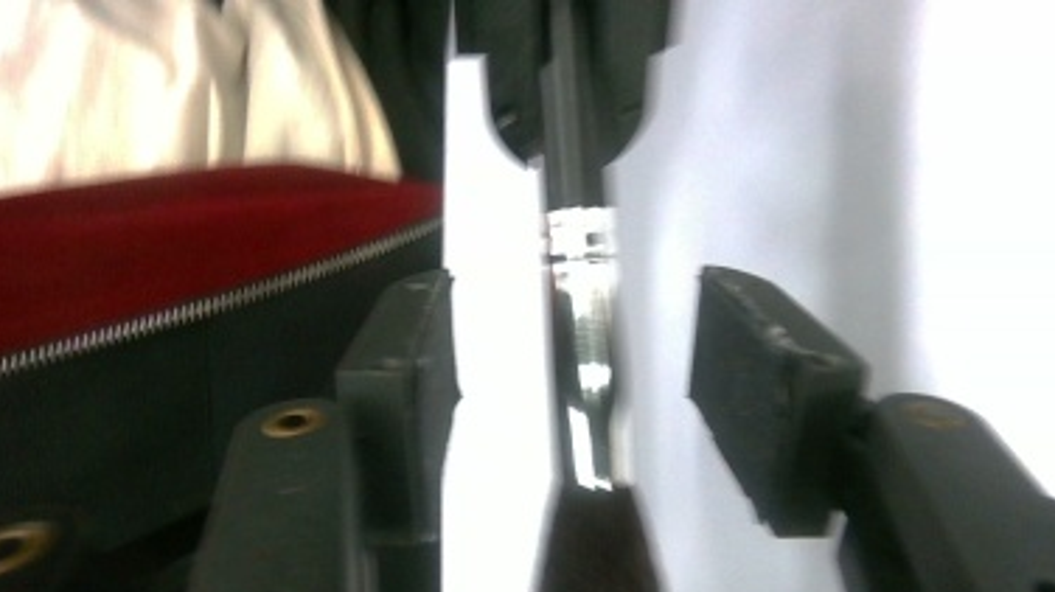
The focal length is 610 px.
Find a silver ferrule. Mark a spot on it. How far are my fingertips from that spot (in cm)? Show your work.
Where the fingertips would meet: pixel (580, 371), depth ≈ 11.2 cm
Silver ferrule: pixel (579, 242), depth ≈ 9.4 cm
Ahead = object depth - fingertip depth = 9.4 - 11.2 = -1.8 cm
Right of the fingertips ≈ -0.2 cm
Down from the fingertips ≈ -2.1 cm
Distance = √(ahead² + right² + down²) = √((-1.8)² + (-0.2)² + (-2.1)²) = 2.8 cm
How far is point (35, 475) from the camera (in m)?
0.180
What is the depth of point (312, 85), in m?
0.241
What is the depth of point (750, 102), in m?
0.155
